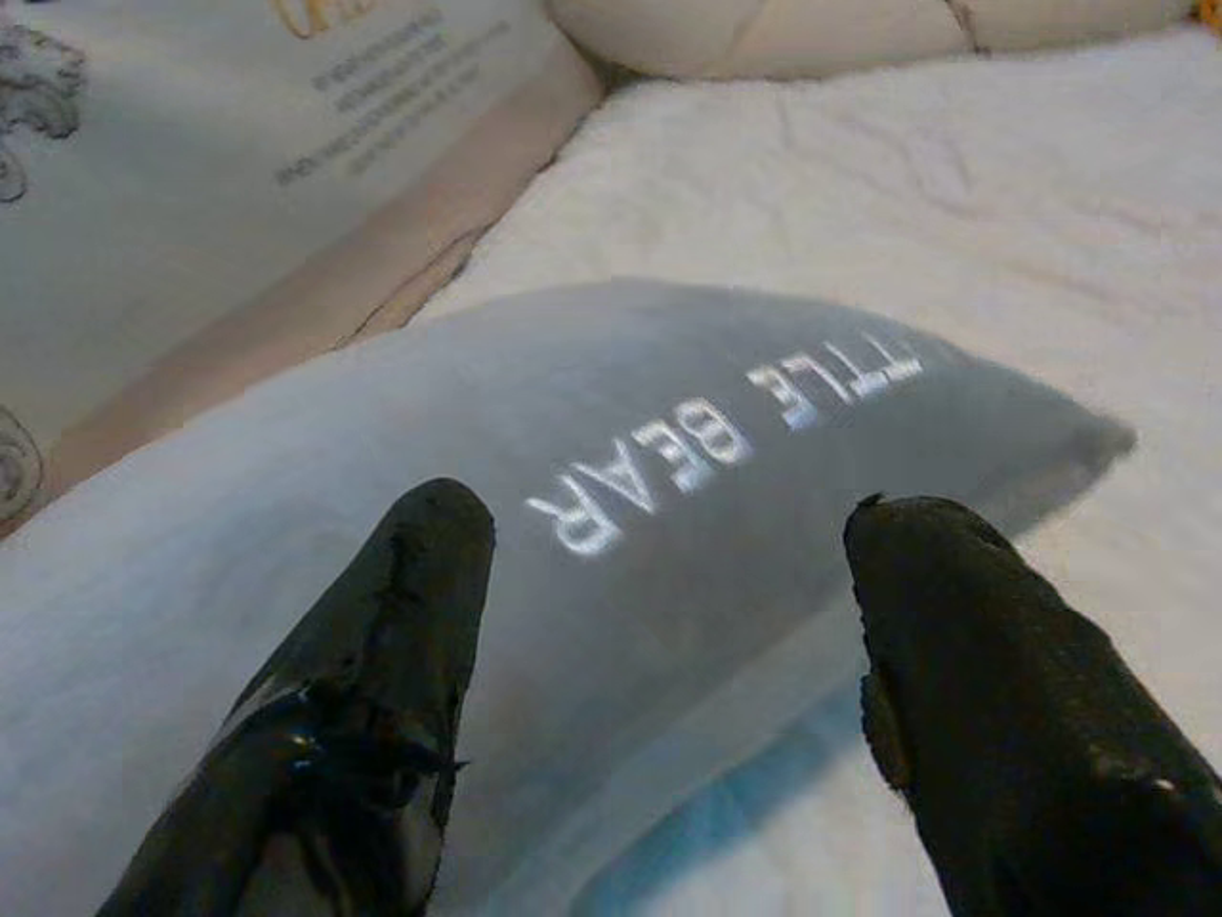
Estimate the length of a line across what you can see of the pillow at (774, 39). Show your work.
Physical span ≈ 61.4 cm
Endpoints: (575, 39), (1096, 39)
Span in pixels = 1096 - 575 = 521 px
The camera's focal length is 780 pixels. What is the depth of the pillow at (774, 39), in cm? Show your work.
Depth = focal length · physical span / span in pixels = 780 · 61.4 / 521 = 91.9 cm
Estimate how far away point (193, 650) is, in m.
0.17
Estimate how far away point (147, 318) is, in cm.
44.8
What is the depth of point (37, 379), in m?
0.39
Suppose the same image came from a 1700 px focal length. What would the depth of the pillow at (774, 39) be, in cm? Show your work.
Depth = focal length · physical span / span in pixels = 1700 · 61.4 / 521 = 200.3 cm
